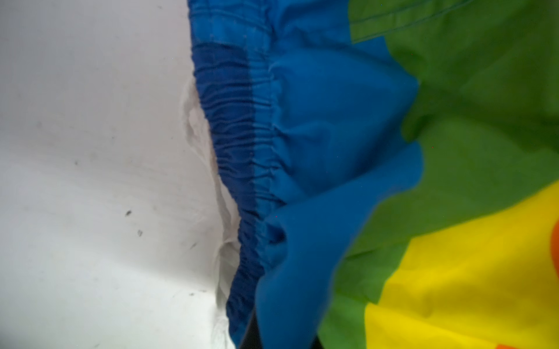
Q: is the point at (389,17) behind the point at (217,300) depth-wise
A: No.
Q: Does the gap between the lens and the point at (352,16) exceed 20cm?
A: No.
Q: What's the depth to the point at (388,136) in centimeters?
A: 9.0cm.
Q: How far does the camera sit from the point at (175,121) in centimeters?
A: 9.7cm.
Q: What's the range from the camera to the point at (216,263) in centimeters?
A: 10.8cm.
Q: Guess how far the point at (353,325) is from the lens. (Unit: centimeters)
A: 10.4cm.
